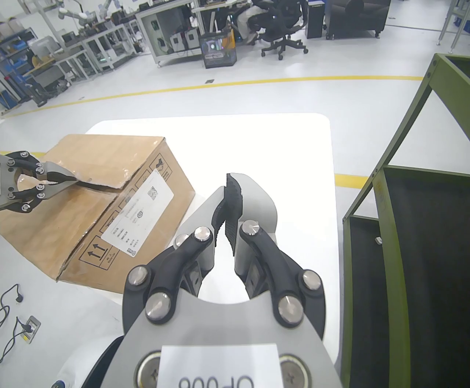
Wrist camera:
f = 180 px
Operator: Would shoving the white label @ [137, 211] leftward bring it closer to the middle of the picture?
Robot: no
Operator: Suppose the lens faces north horizontally: is the brown cardboard box @ [83, 223] more to the west or east of the image centre?
Robot: west
